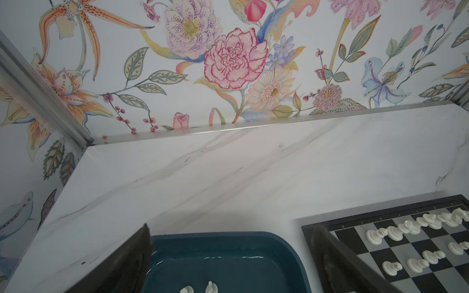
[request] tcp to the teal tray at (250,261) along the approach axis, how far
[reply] 9.5 cm
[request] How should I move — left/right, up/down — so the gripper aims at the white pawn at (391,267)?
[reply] 22.8 cm right; 16.6 cm down
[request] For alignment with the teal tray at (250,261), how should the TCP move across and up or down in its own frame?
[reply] 3.0 cm right; 19.2 cm down
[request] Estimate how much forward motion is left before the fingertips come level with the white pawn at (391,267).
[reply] 7.0 cm
